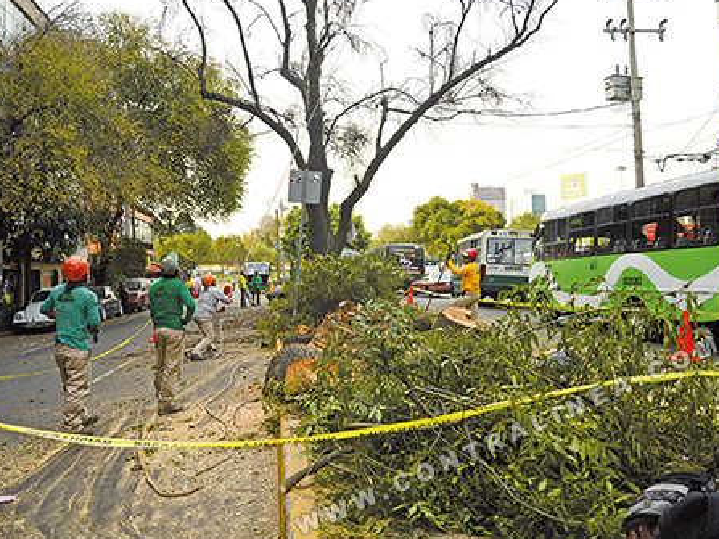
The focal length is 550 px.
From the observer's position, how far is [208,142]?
2249cm

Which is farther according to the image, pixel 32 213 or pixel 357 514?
pixel 32 213

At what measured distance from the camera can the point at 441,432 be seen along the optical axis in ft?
10.2

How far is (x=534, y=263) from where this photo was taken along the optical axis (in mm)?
16899

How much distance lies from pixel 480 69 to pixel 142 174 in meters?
11.1

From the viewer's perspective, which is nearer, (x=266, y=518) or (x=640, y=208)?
(x=266, y=518)

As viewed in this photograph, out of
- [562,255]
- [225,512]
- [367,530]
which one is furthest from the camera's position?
[562,255]

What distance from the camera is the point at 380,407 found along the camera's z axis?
3.26m

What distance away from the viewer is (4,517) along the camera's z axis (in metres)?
3.35

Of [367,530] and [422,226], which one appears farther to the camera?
[422,226]

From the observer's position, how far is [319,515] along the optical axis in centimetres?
299

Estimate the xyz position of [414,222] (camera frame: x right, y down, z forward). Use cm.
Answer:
(304, -262, 3165)

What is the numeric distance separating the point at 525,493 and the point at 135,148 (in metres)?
18.2

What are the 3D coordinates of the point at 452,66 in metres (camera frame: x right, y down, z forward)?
(2.31, -5.07, 14.19)

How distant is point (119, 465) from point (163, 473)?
0.46 metres

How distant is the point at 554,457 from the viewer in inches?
108

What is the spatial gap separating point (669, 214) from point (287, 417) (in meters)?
8.59

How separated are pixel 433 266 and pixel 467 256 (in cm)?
2058

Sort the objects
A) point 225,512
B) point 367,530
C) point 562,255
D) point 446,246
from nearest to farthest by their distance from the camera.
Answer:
point 367,530, point 225,512, point 562,255, point 446,246

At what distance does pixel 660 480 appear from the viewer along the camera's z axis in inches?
104

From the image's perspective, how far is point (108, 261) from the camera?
27.3 meters

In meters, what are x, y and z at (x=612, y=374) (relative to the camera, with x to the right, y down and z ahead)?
(1.55, 0.65, 3.52)

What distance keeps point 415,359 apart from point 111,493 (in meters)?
2.35
